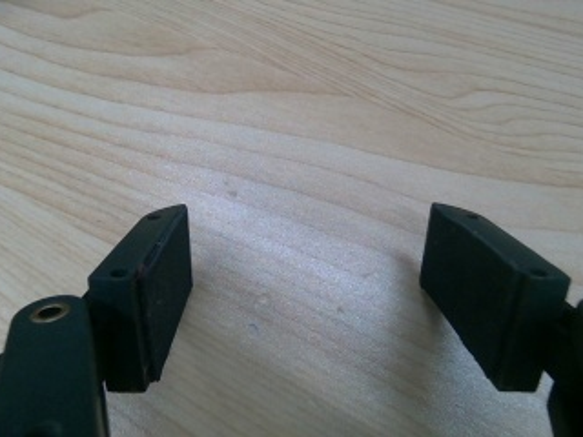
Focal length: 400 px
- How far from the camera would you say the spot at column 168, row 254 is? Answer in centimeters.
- It's about 7.6 cm away.
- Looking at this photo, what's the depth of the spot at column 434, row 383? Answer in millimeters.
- Its depth is about 95 mm.
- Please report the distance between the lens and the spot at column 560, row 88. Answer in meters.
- 0.143 m from the camera.
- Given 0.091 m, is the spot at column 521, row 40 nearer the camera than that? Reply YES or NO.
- NO
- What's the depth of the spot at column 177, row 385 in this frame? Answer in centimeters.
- About 9.3 cm from the camera.
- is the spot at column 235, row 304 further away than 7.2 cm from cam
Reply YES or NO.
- YES
